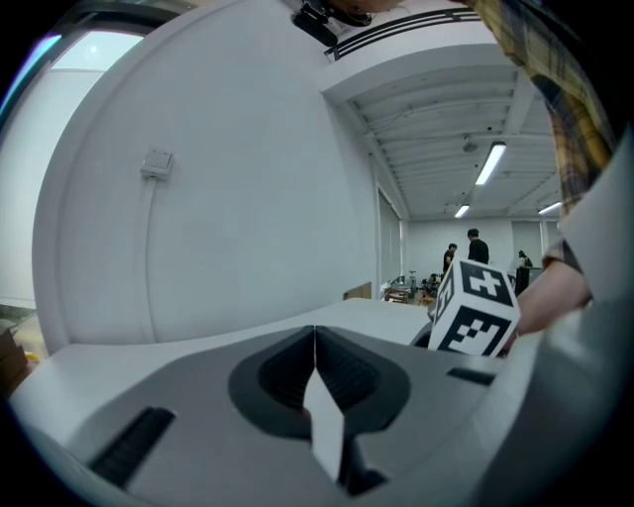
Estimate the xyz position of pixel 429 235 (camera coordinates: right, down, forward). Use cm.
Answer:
(349.3, -52.7, 394.5)

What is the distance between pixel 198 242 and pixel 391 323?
28.95 inches

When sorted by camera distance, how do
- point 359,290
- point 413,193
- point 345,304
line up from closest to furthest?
point 345,304
point 359,290
point 413,193

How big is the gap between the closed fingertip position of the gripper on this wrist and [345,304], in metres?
0.677

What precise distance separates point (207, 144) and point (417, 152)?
313.7cm

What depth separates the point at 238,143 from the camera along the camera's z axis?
506 millimetres

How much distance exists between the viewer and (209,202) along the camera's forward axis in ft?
1.424

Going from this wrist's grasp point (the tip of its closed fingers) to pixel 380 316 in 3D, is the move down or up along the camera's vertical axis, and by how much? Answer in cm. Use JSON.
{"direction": "down", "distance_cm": 21.8}

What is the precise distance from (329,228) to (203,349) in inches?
36.34

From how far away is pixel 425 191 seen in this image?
3132 millimetres

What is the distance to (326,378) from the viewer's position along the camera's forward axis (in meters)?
0.088

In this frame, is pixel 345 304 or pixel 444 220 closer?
pixel 345 304

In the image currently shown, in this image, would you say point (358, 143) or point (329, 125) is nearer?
point (329, 125)

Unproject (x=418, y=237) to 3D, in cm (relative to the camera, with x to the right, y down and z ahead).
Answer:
(316.1, -46.7, 407.3)

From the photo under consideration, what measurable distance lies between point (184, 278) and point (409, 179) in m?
3.947

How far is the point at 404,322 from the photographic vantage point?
0.500 m

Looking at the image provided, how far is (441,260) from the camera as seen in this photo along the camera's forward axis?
147.81 inches

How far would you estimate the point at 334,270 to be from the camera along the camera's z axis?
3.385ft

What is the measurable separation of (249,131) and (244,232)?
48.3cm

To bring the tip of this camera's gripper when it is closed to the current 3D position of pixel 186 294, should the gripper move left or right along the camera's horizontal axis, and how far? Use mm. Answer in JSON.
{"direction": "left", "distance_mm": 405}

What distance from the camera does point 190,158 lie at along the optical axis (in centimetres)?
36.9

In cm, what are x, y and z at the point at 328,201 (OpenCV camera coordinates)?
(8.8, -36.4, 103.5)

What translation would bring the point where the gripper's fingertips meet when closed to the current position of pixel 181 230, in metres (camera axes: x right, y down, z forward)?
(-0.421, -0.121, 0.256)

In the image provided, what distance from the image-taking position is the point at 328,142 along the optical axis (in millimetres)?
1106

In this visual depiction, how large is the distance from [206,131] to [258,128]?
0.267 metres

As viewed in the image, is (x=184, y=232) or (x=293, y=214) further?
(x=293, y=214)

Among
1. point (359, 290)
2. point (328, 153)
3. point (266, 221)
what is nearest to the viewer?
point (266, 221)
